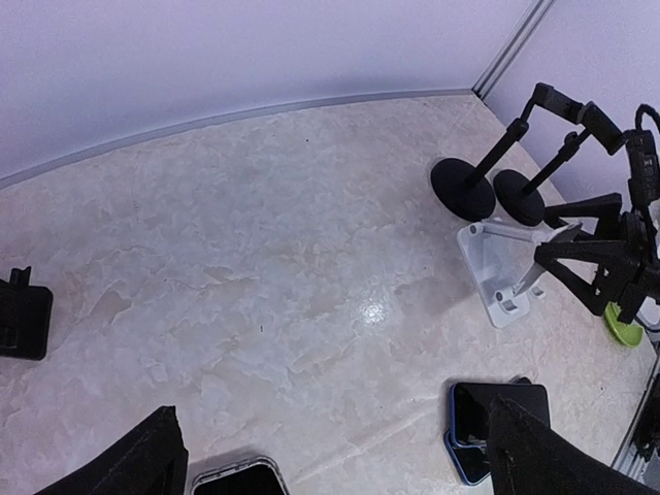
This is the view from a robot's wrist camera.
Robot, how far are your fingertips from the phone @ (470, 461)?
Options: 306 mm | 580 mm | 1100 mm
306 mm
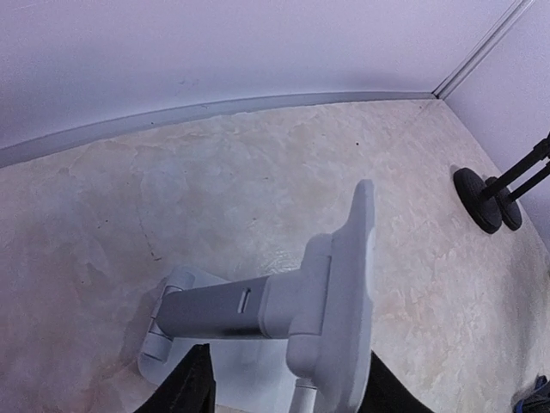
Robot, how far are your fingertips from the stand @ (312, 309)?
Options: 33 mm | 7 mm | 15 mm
33 mm
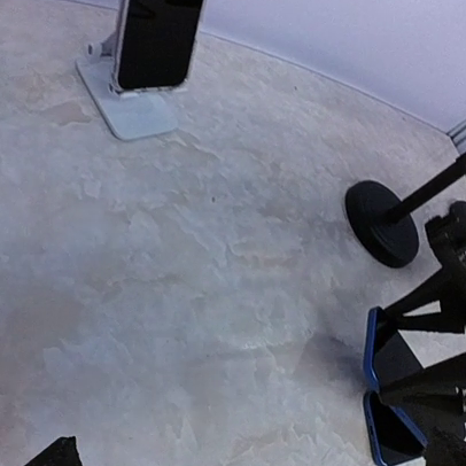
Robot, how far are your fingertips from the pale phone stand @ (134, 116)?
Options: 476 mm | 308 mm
308 mm
